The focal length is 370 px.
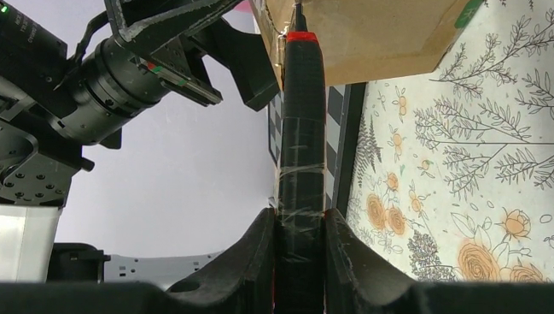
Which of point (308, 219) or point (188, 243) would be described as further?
point (188, 243)

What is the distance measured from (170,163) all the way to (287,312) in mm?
822

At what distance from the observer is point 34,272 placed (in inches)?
16.33

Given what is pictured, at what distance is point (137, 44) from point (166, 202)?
72.9 cm

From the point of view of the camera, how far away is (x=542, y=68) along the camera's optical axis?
7.25 inches

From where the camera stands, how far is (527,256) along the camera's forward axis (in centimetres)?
21.1

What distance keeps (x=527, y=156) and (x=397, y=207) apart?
159 mm

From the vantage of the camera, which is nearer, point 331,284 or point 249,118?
point 331,284

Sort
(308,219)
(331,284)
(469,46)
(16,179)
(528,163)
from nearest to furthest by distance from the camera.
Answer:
(331,284)
(308,219)
(528,163)
(469,46)
(16,179)

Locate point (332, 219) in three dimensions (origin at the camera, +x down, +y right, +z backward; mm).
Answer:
(20, 18, -118)

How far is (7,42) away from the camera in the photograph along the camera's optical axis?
0.25 meters

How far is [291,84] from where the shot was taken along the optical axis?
137 mm

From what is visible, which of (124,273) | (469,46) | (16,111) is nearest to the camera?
(469,46)

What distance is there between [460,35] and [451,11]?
0.03m

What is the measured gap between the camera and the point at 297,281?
0.11 metres

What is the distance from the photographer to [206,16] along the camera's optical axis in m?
0.22

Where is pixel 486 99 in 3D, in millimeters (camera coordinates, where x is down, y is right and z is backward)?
(-36, 132, -224)

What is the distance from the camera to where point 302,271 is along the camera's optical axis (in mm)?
114

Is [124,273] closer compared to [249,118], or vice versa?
[124,273]

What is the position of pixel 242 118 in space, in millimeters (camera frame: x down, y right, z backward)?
(-94, -82, -922)

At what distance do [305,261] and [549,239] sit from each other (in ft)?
0.54

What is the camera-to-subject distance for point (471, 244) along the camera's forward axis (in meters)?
0.26

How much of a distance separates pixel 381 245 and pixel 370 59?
0.767 ft
